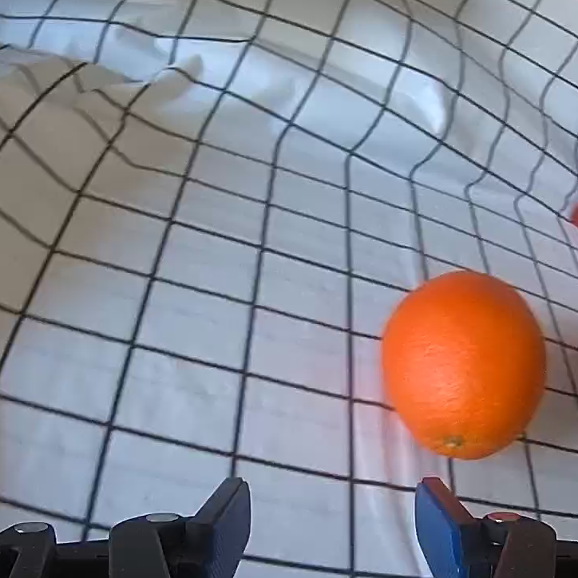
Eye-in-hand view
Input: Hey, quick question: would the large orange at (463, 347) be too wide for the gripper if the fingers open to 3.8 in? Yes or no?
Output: No
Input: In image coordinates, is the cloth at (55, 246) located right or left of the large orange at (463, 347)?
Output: Left
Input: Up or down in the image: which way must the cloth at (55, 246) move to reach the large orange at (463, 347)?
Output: Down
